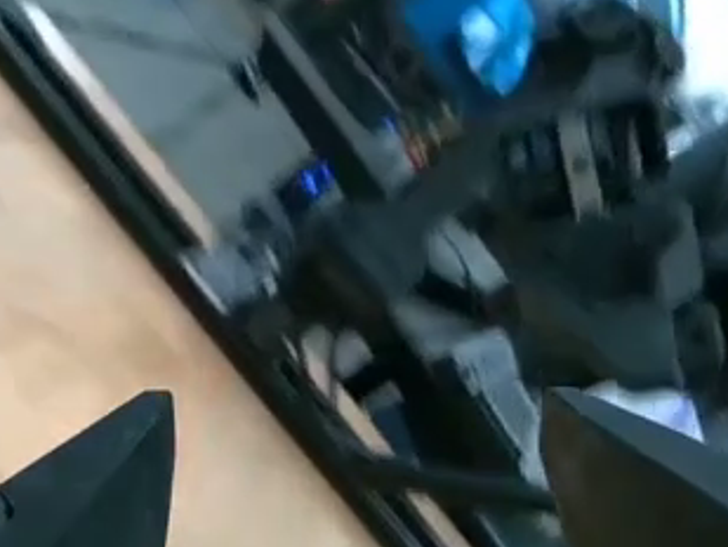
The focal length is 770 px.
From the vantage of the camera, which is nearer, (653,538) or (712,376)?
(653,538)

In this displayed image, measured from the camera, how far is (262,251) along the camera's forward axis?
74.8 cm

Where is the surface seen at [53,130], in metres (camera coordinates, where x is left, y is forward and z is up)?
(0.250, 0.589, 0.114)

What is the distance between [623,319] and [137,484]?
0.183 metres

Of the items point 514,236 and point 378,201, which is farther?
point 378,201

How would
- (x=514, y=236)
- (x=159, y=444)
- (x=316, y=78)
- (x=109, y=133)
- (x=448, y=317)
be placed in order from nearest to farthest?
(x=159, y=444) → (x=514, y=236) → (x=109, y=133) → (x=448, y=317) → (x=316, y=78)

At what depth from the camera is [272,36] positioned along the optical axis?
3.582 feet

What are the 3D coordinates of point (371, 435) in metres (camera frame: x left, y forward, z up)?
(-0.005, 0.775, -0.163)

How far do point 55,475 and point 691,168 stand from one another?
32.5 centimetres

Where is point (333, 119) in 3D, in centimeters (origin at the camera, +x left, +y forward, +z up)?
(4.5, 103.9, 20.9)

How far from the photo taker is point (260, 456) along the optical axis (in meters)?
0.553

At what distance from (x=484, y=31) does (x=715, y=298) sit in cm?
84.5

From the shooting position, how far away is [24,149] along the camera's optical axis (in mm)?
541

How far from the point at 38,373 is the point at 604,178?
11.80 inches

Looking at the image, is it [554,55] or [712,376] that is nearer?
[712,376]

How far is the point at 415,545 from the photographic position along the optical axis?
2.132 feet

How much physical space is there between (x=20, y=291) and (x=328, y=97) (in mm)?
704

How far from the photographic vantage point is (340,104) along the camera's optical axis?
3.557 ft

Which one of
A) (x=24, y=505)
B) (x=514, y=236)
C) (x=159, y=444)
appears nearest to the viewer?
(x=24, y=505)

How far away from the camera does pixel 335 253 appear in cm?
59.4

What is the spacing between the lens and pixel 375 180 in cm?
100.8

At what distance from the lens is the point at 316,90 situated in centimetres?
105.7

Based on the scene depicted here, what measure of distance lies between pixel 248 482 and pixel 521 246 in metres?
0.310
